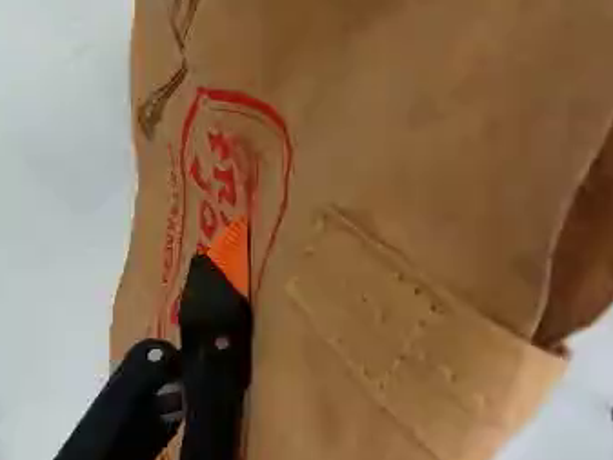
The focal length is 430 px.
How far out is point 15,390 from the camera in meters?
0.702

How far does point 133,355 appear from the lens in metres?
0.126

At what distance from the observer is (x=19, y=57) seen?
557 mm

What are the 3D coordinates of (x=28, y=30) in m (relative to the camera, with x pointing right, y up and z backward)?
(-0.398, 0.284, -0.550)

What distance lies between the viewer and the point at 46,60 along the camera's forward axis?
22.50 inches

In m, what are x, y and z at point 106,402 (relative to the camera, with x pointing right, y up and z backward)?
(-0.051, -0.044, -0.112)

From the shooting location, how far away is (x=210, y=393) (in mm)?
117

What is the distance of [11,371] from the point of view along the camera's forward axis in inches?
27.20

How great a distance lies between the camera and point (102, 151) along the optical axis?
2.106ft

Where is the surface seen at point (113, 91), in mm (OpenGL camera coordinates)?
(-296, 211, -618)

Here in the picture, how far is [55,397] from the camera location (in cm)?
73.4

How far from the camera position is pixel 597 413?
1381mm
